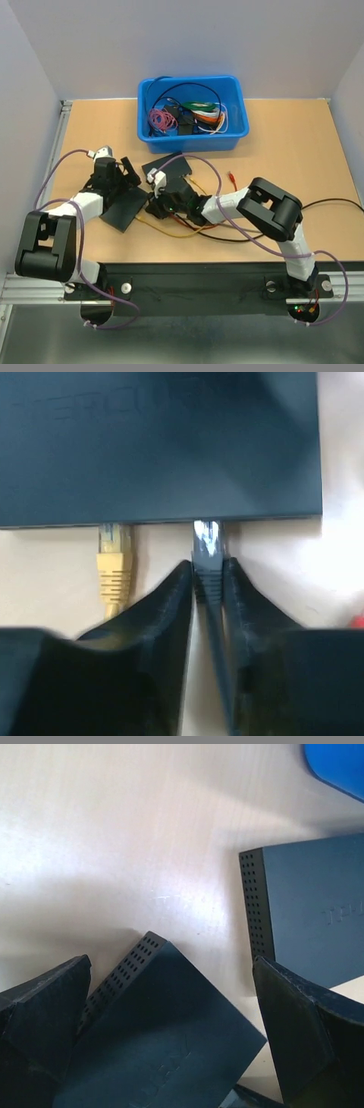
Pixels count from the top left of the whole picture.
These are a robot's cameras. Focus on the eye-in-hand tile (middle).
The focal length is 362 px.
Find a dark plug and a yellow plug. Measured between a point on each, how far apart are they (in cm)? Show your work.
Dark plug: at (208, 542), depth ≈ 14.4 cm
Yellow plug: at (114, 559), depth ≈ 15.6 cm
Gap in the image plane ≈ 4.2 cm
Depth gap = 15.6 - 14.4 = 1.2 cm
Total distance = √(gap in the image plane² + depth gap²) = √(4.2² + 1.2²) = 4.4 cm
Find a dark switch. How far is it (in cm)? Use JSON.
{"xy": [147, 418], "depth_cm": 14.4}
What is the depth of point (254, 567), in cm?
15.0
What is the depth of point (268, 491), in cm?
13.3
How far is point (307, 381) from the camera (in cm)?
13.4
